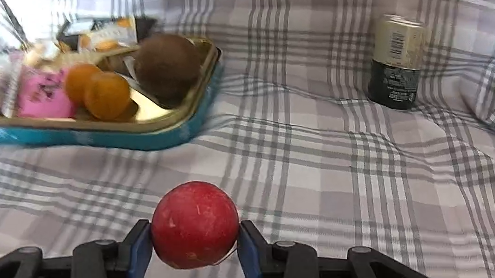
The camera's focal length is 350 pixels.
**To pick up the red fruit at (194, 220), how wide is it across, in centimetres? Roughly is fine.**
3 cm

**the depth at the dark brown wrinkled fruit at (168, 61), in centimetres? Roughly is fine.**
31 cm

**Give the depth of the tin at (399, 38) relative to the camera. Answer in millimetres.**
296 mm

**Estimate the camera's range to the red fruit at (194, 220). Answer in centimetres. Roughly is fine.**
13 cm

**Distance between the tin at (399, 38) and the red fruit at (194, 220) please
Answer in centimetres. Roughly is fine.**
30 cm

